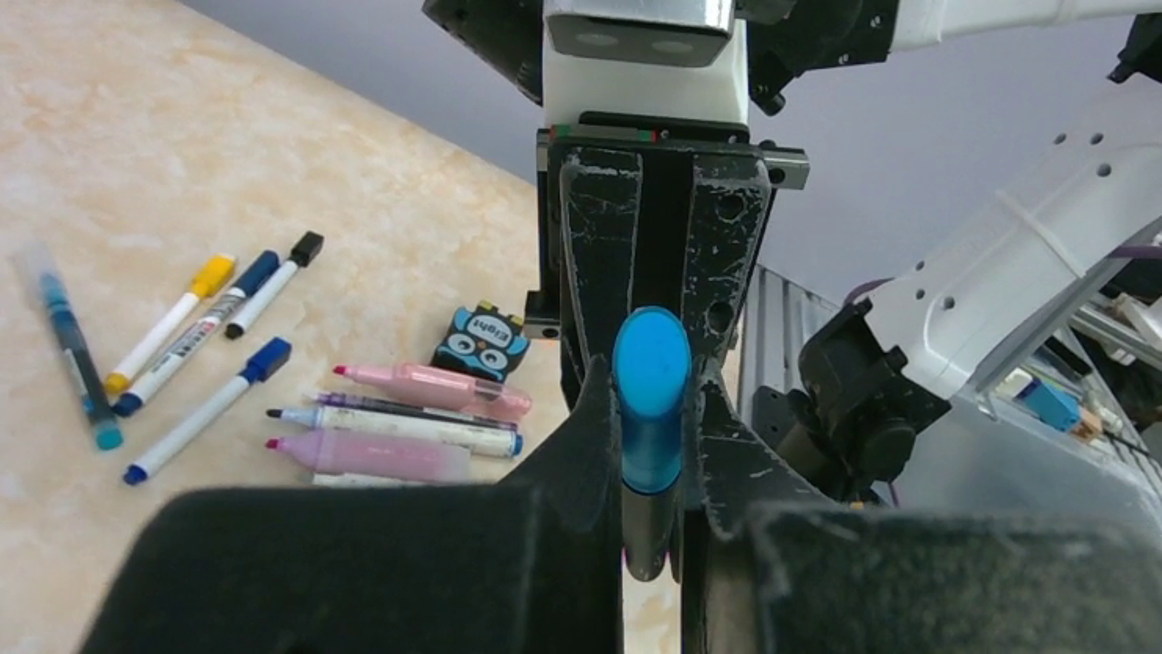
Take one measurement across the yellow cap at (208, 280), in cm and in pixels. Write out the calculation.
Physical span ~ 3.1 cm
Opposite edges: (195, 294), (232, 257)
Span in the image = sqrt((232 - 195)**2 + (294 - 257)**2) = 52 px
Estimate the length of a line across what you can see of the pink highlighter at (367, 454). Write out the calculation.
Physical span ~ 10.2 cm
Opposite edges: (267, 445), (468, 464)
Span in the image = sqrt((468 - 267)**2 + (464 - 445)**2) = 202 px
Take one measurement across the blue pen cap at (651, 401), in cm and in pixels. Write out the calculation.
Physical span ~ 4.0 cm
Opposite edges: (651, 308), (651, 493)
Span in the image = 493 - 308 = 185 px
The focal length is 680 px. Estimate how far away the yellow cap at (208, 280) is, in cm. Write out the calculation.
Depth = focal length * physical span / span in the image = 680 * 3.1 / 52 = 40.5 cm
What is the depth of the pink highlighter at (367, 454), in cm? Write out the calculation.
Depth = focal length * physical span / span in the image = 680 * 10.2 / 202 = 34.3 cm
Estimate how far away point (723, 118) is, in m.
0.195
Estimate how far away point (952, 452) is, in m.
0.651
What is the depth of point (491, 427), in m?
0.412
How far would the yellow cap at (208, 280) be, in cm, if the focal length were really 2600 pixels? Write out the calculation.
Depth = focal length * physical span / span in the image = 2600 * 3.1 / 52 = 155.0 cm
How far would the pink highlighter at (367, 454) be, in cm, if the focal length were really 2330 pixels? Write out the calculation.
Depth = focal length * physical span / span in the image = 2330 * 10.2 / 202 = 117.7 cm
